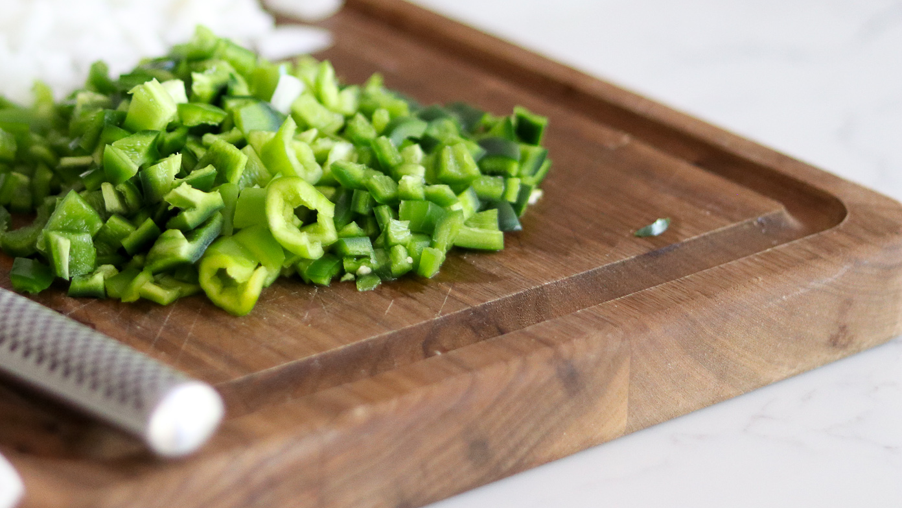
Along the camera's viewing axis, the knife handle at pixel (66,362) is 46 cm out.
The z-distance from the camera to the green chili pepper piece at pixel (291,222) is 52 cm.
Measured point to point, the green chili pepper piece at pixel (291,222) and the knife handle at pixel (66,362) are 8 cm apart.
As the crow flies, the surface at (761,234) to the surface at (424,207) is 9 cm.
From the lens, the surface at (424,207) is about 53 cm away.
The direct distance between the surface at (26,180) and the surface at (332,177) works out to 8 cm.
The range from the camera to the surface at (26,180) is 55 cm.
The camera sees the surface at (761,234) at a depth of 55 cm.
